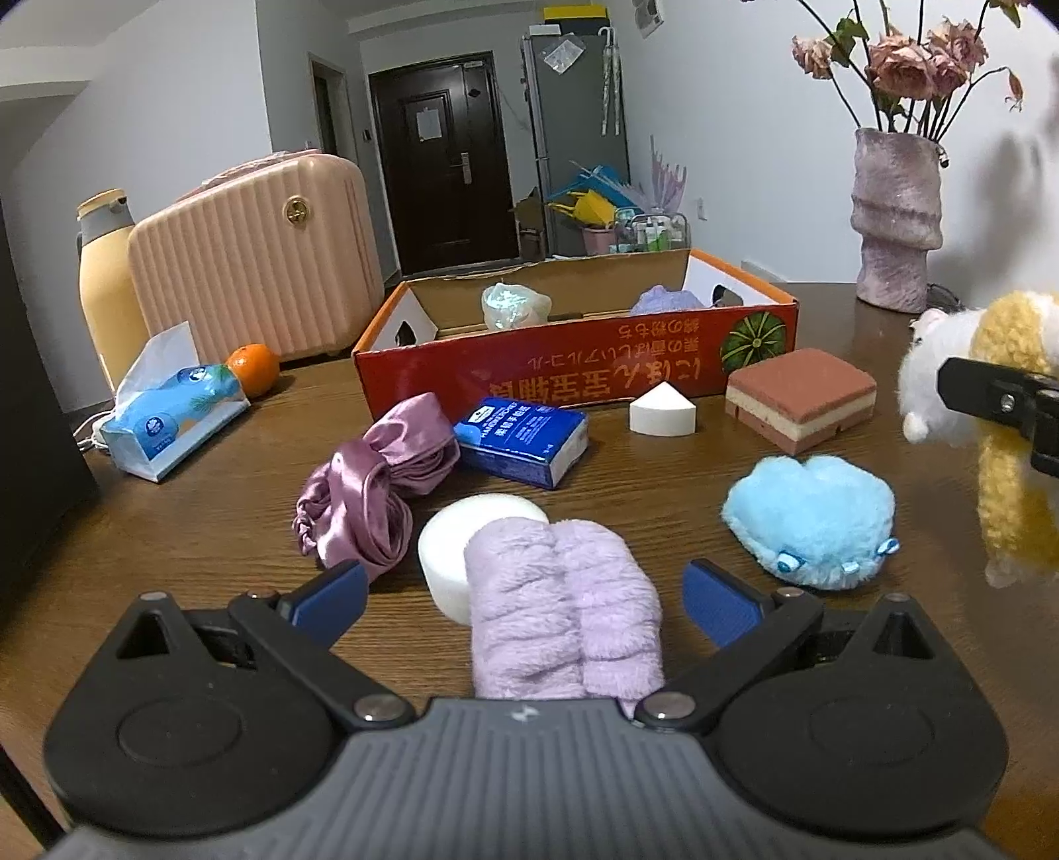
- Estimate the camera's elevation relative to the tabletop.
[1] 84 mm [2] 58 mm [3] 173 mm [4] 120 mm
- [3] 173 mm
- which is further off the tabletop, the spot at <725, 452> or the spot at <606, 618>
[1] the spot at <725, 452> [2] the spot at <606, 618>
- [2] the spot at <606, 618>
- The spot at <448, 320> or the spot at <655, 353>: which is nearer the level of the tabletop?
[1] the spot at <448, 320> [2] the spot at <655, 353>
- [1] the spot at <448, 320>
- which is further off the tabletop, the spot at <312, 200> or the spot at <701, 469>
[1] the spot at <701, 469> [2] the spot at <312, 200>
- [2] the spot at <312, 200>
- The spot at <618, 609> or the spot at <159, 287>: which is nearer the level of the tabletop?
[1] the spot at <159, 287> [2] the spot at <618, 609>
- [2] the spot at <618, 609>
